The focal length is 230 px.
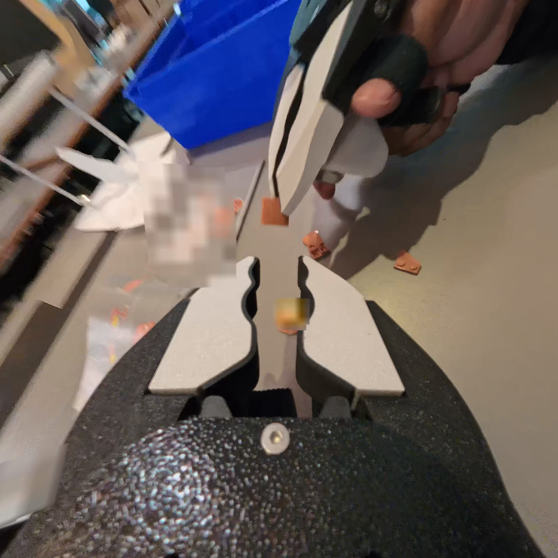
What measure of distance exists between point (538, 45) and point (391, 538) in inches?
11.48

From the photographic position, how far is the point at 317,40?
0.441 ft

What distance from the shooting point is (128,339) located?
218 millimetres

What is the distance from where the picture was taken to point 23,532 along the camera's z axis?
40 millimetres

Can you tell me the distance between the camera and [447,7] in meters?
0.108

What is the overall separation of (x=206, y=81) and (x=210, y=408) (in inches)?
14.23

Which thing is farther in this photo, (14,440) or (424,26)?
(14,440)

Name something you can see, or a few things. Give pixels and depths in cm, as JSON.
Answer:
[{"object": "grey table", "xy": [452, 332], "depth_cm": 14.3}, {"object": "blue bin", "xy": [211, 90], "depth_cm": 29.4}, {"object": "flat orange plate", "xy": [272, 212], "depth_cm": 14.0}]

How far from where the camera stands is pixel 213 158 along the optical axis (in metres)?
0.351

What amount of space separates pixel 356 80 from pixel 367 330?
0.112 m

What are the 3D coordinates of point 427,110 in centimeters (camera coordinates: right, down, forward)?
(7.8, -8.8, 12.2)

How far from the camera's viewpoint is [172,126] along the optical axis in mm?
360

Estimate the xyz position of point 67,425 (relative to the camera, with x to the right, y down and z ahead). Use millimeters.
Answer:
(-225, 155, 249)

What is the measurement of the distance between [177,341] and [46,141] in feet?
7.162

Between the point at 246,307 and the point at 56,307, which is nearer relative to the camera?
the point at 246,307

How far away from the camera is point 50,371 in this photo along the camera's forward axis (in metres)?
0.302

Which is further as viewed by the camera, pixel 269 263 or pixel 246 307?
pixel 269 263

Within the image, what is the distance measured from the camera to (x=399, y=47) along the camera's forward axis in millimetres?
102
